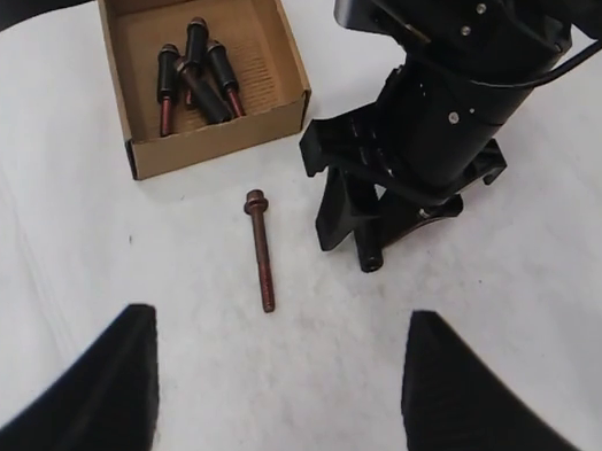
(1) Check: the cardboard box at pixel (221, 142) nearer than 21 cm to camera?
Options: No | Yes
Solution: No
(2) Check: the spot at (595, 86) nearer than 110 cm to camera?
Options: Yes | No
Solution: Yes
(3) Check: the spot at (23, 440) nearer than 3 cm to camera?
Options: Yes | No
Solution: No
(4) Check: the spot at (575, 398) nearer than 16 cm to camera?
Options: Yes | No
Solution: No
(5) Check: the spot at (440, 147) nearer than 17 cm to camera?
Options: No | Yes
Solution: No
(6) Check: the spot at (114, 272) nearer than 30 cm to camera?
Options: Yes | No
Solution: No
